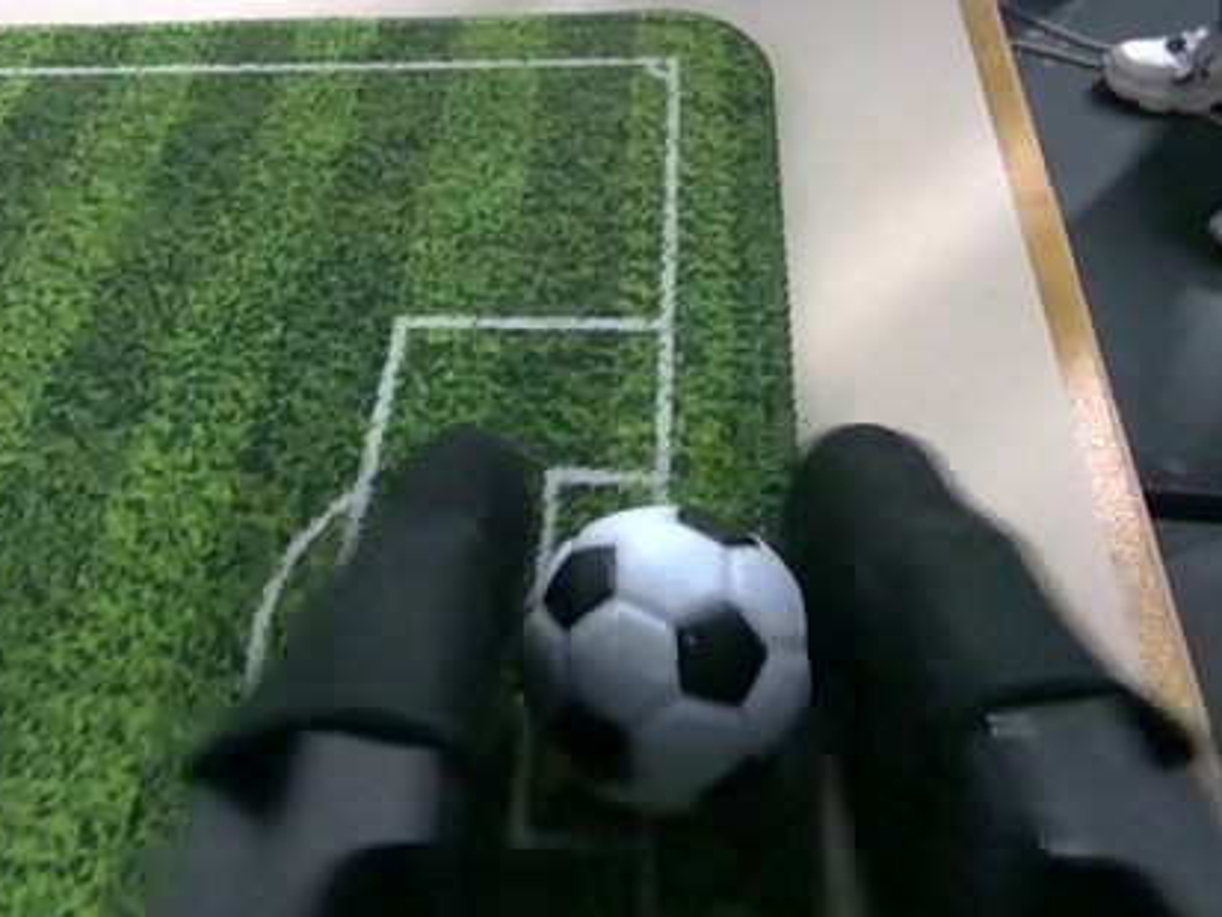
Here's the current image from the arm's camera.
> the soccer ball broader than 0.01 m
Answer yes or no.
yes
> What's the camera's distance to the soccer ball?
About 0.080 m from the camera.
